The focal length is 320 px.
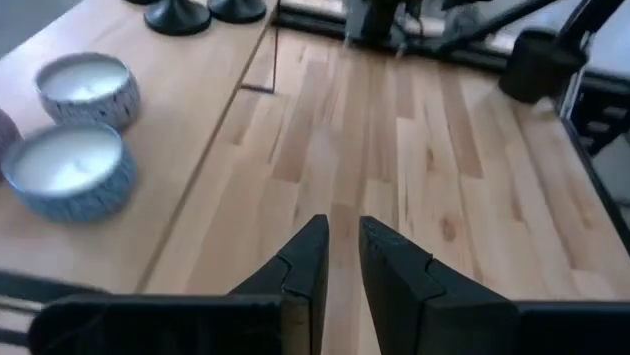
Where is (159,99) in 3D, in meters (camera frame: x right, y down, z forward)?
(-0.133, -0.067, 0.276)

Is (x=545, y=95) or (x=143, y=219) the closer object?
(x=143, y=219)

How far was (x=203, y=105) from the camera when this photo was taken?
0.280 meters

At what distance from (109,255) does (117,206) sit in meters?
0.030

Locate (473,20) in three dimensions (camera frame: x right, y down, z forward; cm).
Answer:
(32.6, -32.3, 66.4)

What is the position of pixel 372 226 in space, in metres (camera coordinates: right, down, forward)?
(0.017, 0.014, 0.095)

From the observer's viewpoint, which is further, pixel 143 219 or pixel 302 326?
pixel 143 219

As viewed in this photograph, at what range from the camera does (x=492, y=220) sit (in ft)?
1.438

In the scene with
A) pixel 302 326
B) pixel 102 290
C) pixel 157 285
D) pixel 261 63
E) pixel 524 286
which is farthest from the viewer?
pixel 261 63

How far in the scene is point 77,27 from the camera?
32.2 cm

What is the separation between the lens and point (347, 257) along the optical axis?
0.372 meters

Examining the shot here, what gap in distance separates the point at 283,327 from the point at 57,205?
19.6cm

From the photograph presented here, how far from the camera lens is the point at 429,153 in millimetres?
504

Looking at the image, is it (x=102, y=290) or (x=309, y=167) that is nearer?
(x=102, y=290)

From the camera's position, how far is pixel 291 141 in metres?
0.475

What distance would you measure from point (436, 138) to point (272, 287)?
518 mm

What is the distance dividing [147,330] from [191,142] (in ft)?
0.768

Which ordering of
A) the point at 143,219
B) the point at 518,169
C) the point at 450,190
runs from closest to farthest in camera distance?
the point at 143,219 → the point at 450,190 → the point at 518,169

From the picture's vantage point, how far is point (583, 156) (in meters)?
0.556

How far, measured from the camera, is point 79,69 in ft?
0.780

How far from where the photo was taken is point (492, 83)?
2.181ft

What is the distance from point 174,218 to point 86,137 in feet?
0.237

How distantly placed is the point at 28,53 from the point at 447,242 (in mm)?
477
